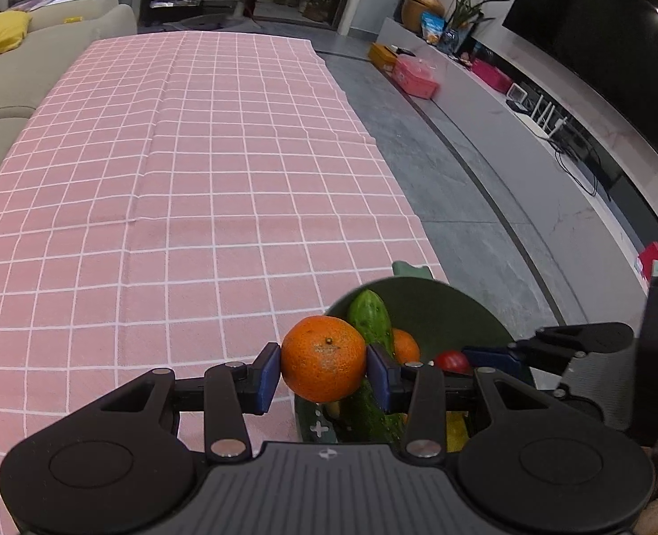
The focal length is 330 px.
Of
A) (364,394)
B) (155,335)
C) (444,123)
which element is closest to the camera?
(364,394)

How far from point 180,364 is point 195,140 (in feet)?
0.976

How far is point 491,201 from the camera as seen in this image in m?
1.324

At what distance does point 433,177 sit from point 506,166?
1.650ft

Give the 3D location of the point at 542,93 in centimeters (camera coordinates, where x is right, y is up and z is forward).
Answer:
(114.1, 93.6, 133.3)

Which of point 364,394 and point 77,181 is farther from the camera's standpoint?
point 77,181

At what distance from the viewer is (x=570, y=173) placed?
1138mm

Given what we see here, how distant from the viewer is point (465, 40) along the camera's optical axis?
1.727 m

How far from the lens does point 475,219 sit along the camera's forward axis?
119.3 cm

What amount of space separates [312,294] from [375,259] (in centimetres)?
8.8

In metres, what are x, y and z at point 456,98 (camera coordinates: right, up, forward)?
(0.740, 0.986, 1.666)

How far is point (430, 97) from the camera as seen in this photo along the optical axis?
5.950ft

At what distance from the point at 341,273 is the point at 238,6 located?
2.228 metres

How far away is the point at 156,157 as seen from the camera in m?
0.359

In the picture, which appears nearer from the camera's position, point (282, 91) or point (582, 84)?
point (282, 91)

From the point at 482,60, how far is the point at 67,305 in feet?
7.392

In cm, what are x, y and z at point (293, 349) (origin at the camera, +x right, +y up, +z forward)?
(-1.5, -3.5, 13.8)

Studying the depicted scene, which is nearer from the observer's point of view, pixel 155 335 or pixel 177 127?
pixel 155 335

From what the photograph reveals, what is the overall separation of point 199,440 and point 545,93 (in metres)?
1.973

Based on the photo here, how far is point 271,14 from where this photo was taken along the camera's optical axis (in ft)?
7.767

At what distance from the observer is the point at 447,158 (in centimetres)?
142.6

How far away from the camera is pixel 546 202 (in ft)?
4.102

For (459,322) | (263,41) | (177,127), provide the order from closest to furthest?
(459,322) → (177,127) → (263,41)
